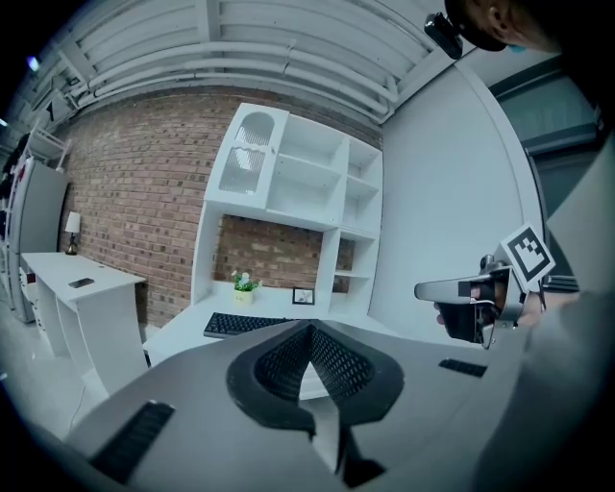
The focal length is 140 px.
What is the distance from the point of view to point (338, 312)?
84.5 centimetres

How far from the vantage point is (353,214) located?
1.099 metres

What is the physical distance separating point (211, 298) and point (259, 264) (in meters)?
0.374

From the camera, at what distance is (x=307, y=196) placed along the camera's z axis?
3.253ft

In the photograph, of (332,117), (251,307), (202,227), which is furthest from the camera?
(332,117)

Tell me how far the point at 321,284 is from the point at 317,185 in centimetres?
68.7

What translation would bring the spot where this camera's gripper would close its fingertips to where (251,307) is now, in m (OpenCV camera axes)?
(-0.313, 0.286, 0.622)

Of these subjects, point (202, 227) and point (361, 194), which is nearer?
point (202, 227)

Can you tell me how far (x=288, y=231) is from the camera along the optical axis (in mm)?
1026

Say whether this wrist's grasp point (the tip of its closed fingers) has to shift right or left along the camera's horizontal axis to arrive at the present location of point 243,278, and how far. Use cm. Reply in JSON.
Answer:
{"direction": "left", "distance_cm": 33.8}

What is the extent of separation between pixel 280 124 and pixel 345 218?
2.537ft

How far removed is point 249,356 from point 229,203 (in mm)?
704

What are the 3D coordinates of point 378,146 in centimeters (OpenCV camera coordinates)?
(76.3, -107.2, 128.4)

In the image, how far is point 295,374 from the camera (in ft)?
0.262

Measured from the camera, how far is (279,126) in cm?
67.6

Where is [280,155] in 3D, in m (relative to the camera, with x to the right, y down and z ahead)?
(-0.145, -0.492, 0.700)

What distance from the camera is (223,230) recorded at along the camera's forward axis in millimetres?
897

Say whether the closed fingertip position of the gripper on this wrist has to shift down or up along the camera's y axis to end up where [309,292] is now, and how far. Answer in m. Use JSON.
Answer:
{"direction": "down", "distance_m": 0.265}

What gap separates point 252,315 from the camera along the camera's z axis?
64.9 centimetres

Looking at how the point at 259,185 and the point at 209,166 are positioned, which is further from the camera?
the point at 209,166

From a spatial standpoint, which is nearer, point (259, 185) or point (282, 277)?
point (259, 185)

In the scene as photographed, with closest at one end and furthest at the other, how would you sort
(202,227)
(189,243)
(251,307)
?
(202,227)
(251,307)
(189,243)

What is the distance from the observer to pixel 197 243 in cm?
58.6

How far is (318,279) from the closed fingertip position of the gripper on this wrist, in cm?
87.2

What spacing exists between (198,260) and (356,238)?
92.9 centimetres

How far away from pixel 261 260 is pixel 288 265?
7.57 inches

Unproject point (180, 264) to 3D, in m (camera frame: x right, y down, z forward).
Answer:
(-0.870, 0.127, 0.806)
